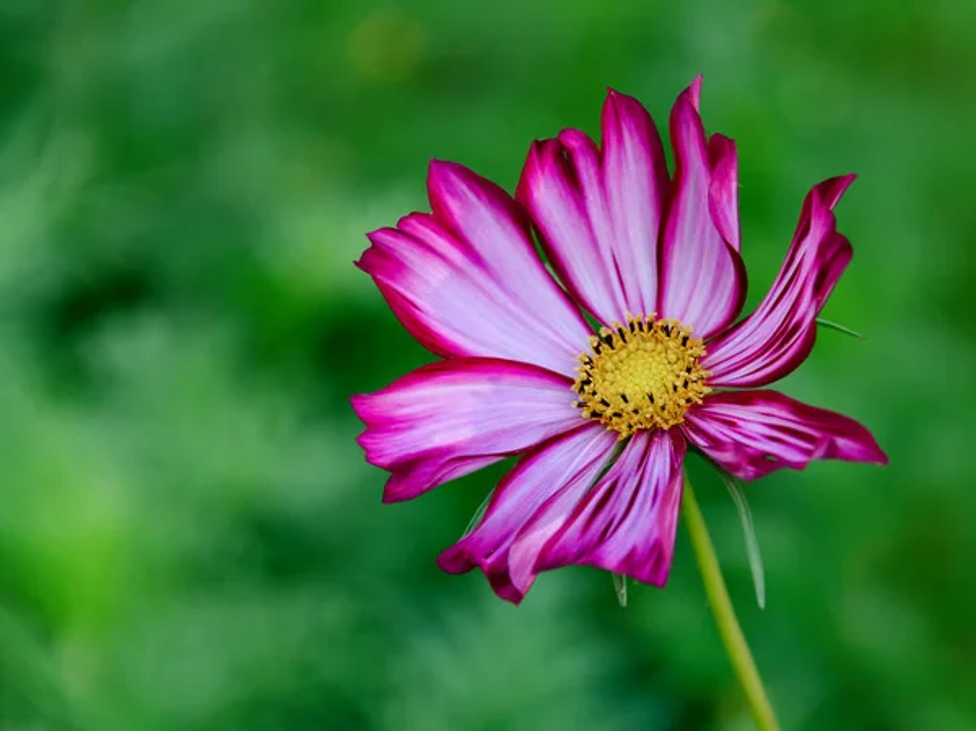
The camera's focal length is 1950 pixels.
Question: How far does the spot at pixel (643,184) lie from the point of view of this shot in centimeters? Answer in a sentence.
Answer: That's 23.3 cm.

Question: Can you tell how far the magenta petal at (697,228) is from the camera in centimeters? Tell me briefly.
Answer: Depth: 23.4 cm.

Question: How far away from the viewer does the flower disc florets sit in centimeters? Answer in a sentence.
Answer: It's 23.9 cm away.

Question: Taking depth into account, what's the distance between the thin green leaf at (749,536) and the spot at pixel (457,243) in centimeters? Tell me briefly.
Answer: Around 5.8 cm, point to point.

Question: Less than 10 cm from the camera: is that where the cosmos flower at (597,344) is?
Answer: Nope

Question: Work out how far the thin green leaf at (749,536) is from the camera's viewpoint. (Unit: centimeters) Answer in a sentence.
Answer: The camera is 19.4 cm from the thin green leaf at (749,536).

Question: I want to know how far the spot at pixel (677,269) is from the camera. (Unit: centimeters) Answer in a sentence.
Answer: The depth is 23.9 cm.

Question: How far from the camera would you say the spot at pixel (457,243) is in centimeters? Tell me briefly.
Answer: About 23.3 cm from the camera.

